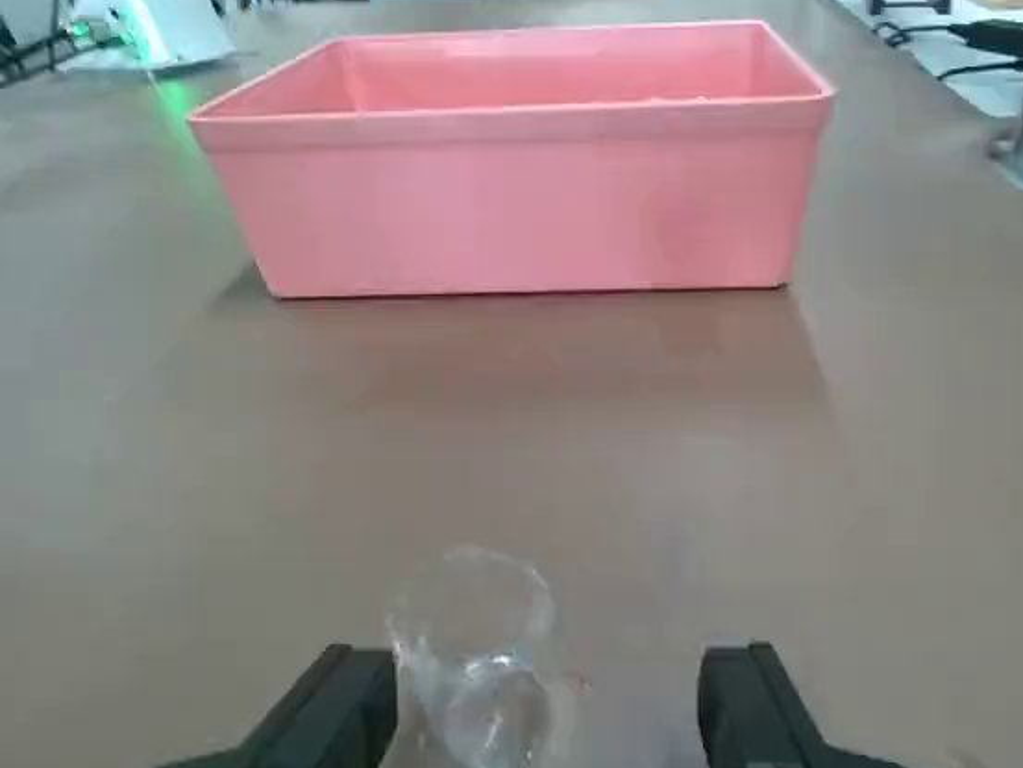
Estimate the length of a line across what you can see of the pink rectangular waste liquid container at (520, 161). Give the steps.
Real size: about 30.4 cm
Edges: (212, 166), (817, 152)
Size in pixels = sqrt((817 - 212)^2 + (166 - 152)^2) = 605 px
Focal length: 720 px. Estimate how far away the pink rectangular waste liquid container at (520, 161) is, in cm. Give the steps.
Distance from the camera = focal length * real size / size in pixels = 720 * 30.4 / 605 = 36.2 cm
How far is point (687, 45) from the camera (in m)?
0.523
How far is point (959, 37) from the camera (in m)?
0.982
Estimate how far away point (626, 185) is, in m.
0.361
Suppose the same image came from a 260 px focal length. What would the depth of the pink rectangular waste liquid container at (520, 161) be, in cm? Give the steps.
Distance from the camera = focal length * real size / size in pixels = 260 * 30.4 / 605 = 13.1 cm
